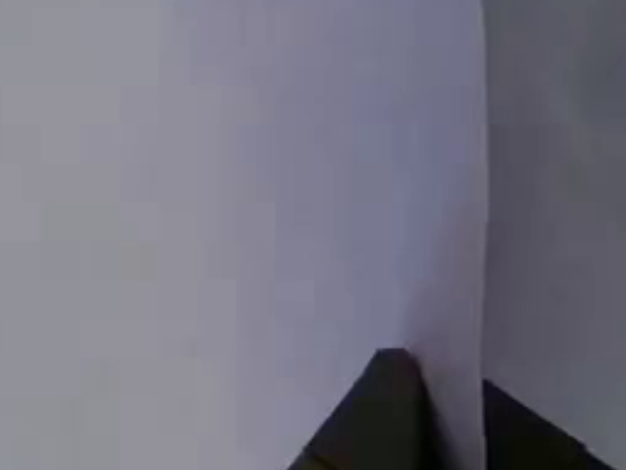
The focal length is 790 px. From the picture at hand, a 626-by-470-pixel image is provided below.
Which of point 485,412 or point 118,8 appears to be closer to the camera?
point 485,412

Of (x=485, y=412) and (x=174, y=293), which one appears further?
(x=174, y=293)

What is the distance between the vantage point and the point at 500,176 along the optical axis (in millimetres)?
165

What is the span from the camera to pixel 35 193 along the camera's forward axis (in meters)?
0.175

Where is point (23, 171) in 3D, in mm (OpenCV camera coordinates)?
(-63, -14, 175)

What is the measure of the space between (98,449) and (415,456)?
11.6cm

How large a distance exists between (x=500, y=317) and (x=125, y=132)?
8.9 cm

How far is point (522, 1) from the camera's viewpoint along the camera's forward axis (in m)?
0.165

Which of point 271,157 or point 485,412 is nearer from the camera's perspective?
point 485,412

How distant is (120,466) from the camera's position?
6.70 inches

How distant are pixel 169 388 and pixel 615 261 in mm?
98

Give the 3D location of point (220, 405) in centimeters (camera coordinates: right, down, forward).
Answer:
(-1.9, 3.6, 16.7)

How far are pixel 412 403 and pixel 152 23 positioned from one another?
11.7cm

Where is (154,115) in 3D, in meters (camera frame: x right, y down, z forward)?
(-0.033, -0.025, 0.171)

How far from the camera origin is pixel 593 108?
0.164 metres

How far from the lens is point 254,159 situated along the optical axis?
167 millimetres

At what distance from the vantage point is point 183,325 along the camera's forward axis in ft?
0.553

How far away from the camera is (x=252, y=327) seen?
165mm

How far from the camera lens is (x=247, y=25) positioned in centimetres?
16.8

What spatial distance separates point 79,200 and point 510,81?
3.75 inches

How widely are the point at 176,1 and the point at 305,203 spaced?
0.169ft
